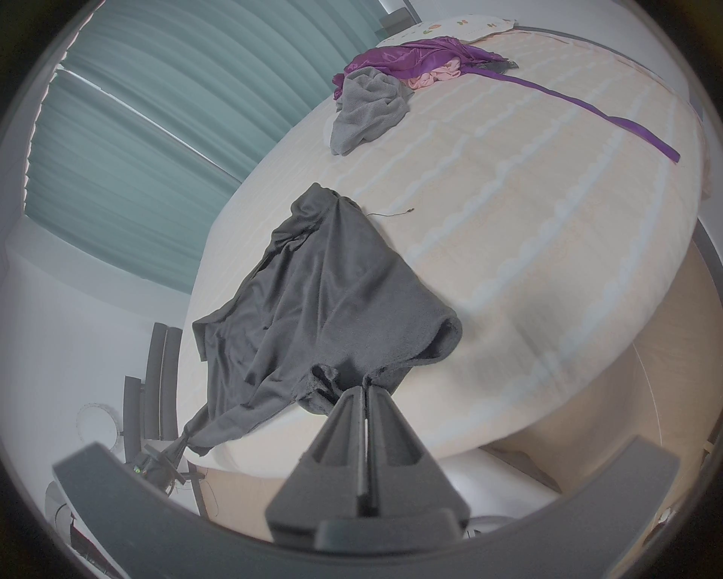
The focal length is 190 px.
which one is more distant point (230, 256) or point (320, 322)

Point (230, 256).

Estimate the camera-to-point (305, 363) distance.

209 mm.

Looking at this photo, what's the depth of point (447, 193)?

199 mm.

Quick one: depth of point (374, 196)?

263 mm.

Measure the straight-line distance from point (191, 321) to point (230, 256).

405 mm.

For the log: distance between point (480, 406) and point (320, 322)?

169 mm.

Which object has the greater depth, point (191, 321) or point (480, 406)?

Point (191, 321).

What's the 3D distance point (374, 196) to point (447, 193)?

106 mm.

